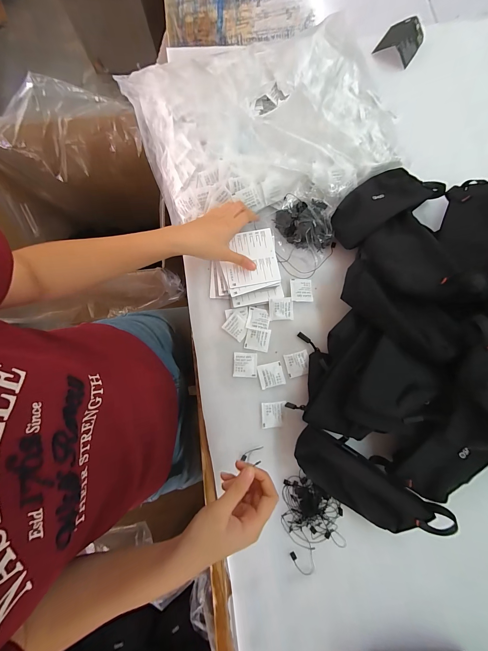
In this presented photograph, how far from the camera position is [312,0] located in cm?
72.4

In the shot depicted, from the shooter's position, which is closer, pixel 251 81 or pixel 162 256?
pixel 162 256

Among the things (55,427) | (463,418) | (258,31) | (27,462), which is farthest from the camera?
(258,31)

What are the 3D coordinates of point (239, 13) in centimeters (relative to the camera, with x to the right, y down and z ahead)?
(-1.1, -72.2, 60.8)

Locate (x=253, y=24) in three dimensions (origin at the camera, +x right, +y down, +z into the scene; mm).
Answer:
(23, -694, 604)

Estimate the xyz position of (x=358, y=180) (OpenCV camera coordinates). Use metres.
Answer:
(0.214, -0.269, 0.488)

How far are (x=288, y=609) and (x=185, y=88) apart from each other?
2.772 feet

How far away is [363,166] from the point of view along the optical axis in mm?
476

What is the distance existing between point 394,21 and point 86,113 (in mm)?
824

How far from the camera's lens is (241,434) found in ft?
1.38

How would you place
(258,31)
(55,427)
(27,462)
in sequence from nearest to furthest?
(27,462), (55,427), (258,31)

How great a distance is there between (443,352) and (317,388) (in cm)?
16.8

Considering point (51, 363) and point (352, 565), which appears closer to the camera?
point (51, 363)

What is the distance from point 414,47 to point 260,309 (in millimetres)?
681

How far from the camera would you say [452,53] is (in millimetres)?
544

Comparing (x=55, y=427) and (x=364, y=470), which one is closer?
(x=55, y=427)

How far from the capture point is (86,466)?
0.937 ft

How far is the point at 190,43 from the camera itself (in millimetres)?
596

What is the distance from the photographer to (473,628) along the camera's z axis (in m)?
0.37

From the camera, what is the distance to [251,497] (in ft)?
1.07

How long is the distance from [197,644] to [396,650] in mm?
541

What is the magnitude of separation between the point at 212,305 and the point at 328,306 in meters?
0.21

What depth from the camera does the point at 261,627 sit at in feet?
1.21
